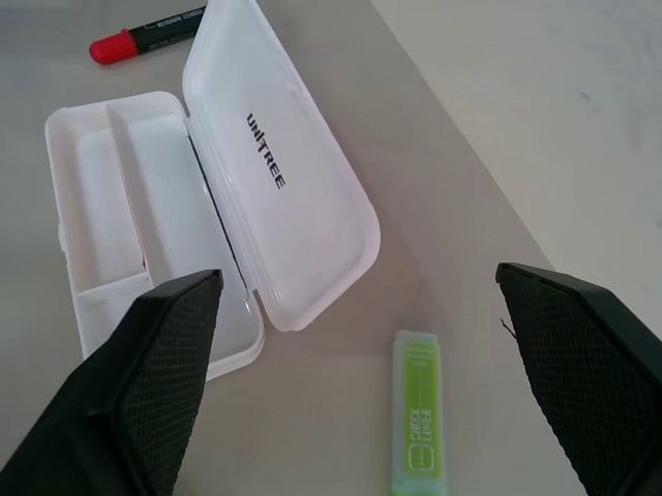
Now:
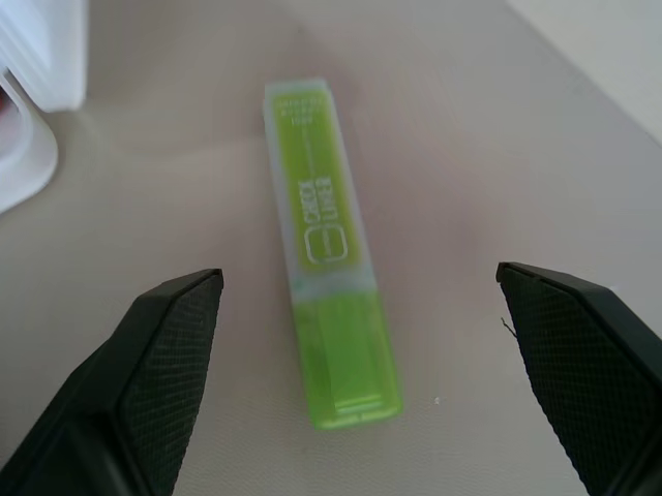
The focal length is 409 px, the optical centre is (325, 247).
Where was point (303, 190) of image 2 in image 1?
[412, 415]
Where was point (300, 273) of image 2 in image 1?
[402, 473]
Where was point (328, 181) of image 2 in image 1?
[428, 412]
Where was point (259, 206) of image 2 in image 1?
[378, 408]
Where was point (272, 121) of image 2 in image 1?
[400, 358]
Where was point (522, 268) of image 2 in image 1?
on the gripper
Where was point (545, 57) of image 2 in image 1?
hidden
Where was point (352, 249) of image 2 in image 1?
[436, 466]
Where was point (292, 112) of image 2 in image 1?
[414, 355]
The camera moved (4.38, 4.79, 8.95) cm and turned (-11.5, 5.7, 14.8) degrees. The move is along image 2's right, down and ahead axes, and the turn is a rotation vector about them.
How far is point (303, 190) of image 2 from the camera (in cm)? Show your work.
Same point in image 1: (412, 415)
Lens distortion: small
Corrected for the turn = (412, 415) rotated by (11.5, -5.7, -14.8) degrees = (394, 304)
Parallax in y = 304 - 190 = 114 px
Pixels from centre = 304 - 247 = 57 px
Depth = (focal length × move down - pixels from centre × move ahead) / parallax = (409 × 4.79 - 57 × 8.95) / 114 = (1959.11 - 510.15) / 114 = 1448.96 / 114 = 12.7 cm
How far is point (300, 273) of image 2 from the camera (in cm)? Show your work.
Same point in image 1: (402, 473)
Lens distortion: small
Corrected for the turn = (402, 473) rotated by (11.5, -5.7, -14.8) degrees = (396, 354)
Parallax in x = 396 - 300 = 96 px
Pixels from centre = 396 - 325 = 71 px
Depth = (focal length × move right - pixels from centre × move ahead) / parallax = (409 × 4.38 - 71 × 8.95) / 96 = (1791.42 - 635.45) / 96 = 1155.97 / 96 = 12.0 cm
